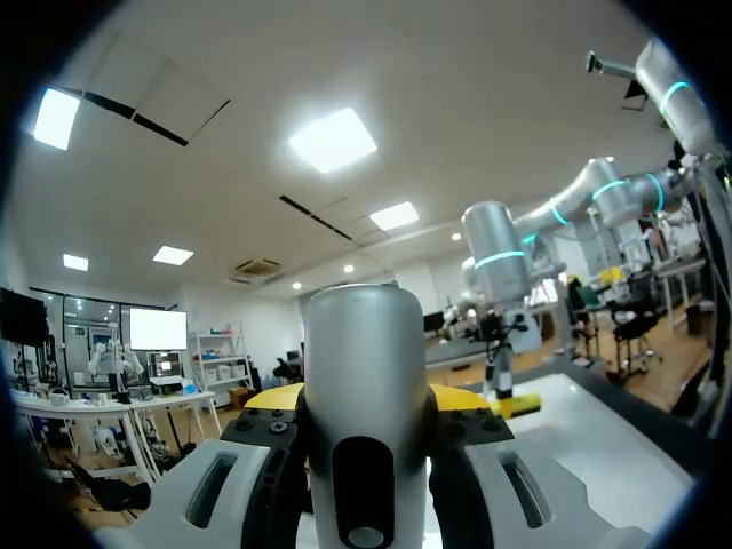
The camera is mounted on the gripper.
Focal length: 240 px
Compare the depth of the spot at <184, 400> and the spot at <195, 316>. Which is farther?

The spot at <195, 316>

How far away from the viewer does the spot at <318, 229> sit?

3.41m

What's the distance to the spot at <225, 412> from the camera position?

3.23m

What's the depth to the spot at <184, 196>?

1.83m

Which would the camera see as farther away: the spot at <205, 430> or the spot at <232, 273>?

The spot at <232, 273>

